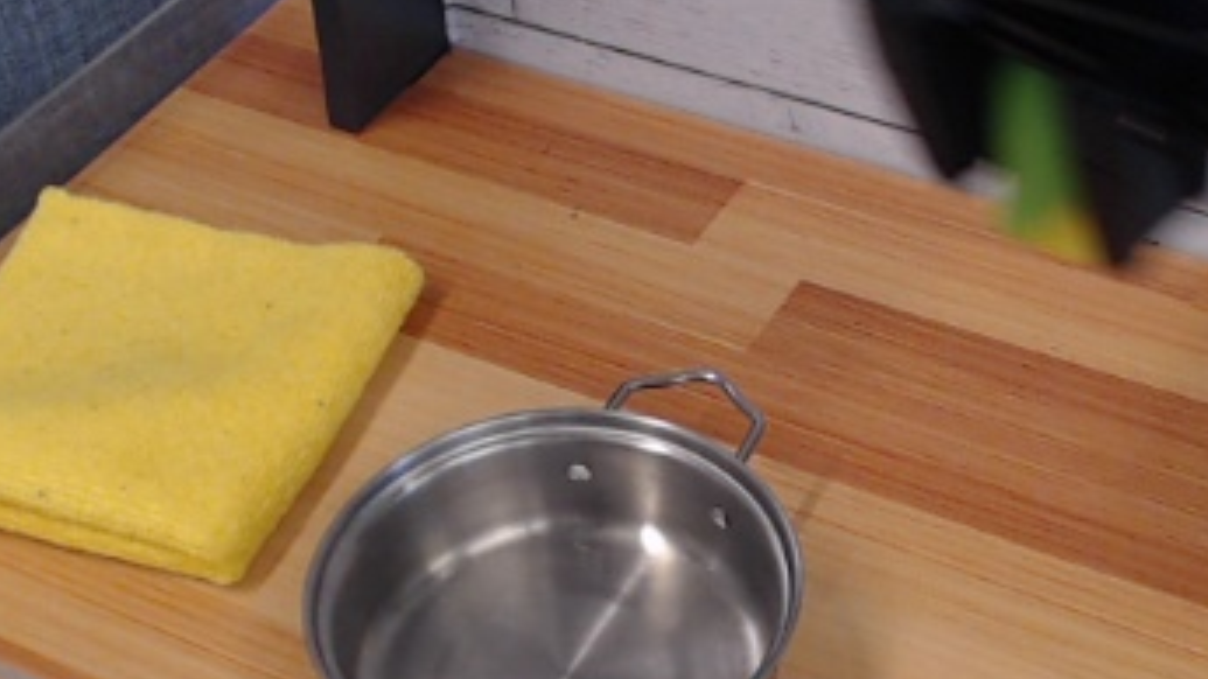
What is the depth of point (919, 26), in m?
0.403
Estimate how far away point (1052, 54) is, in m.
0.390
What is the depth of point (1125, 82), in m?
0.367
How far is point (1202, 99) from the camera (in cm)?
36.5
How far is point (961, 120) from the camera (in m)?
0.427
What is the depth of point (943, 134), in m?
0.425
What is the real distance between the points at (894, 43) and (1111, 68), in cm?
5.5
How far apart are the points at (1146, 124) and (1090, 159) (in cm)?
1.7
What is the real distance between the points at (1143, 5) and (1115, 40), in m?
0.023
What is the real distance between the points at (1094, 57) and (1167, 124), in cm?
1.8
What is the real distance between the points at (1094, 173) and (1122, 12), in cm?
3.9
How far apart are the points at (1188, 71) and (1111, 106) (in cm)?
1.5
